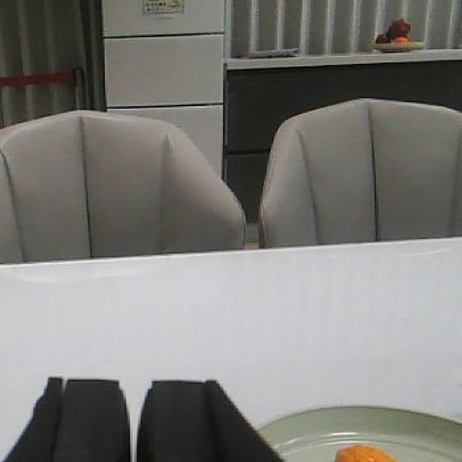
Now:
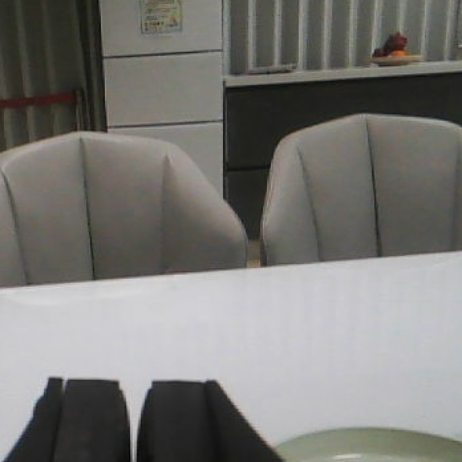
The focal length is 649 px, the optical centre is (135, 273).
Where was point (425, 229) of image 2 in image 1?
[424, 215]
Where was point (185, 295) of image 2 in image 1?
[183, 275]
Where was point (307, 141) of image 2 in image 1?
[308, 125]
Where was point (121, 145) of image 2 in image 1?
[120, 125]
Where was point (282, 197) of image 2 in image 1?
[281, 179]
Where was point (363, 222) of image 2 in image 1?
[362, 207]
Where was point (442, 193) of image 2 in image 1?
[442, 179]
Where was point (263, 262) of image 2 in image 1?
[261, 244]
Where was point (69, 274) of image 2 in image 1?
[67, 253]
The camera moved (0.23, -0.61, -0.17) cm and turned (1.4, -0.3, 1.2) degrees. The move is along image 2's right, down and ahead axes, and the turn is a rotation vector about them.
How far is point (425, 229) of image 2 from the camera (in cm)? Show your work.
In image 1: (424, 215)
Lens distortion: small
With the camera's turn undone = (424, 215) rotated by (-1.4, 0.3, -1.2) degrees = (426, 225)
Shift in y = 225 - 229 = -4 px, too small to triangulate
Estimated depth ≈ 116.5 cm
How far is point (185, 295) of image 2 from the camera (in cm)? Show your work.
In image 1: (183, 275)
Lens distortion: small
With the camera's turn undone = (183, 275) rotated by (-1.4, 0.3, -1.2) degrees = (187, 290)
Shift in y = 290 - 295 = -5 px, too small to triangulate
Estimated depth ≈ 79.9 cm
